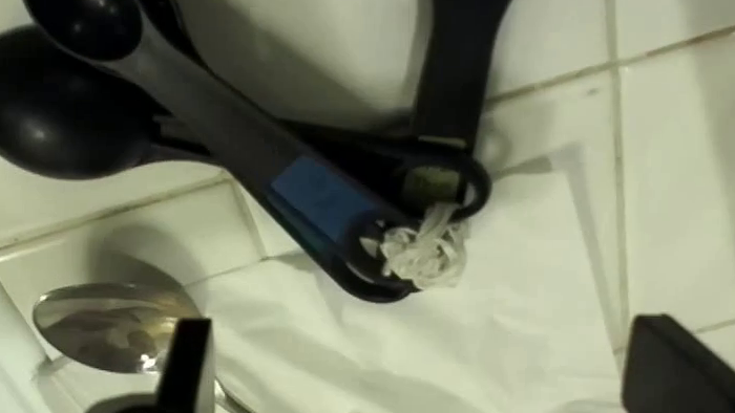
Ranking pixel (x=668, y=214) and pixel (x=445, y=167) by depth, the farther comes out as pixel (x=668, y=214).
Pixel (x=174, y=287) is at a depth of 238 mm.
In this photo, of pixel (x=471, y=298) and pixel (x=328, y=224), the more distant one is pixel (x=471, y=298).
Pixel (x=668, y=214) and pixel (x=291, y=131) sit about 129 mm from each other.
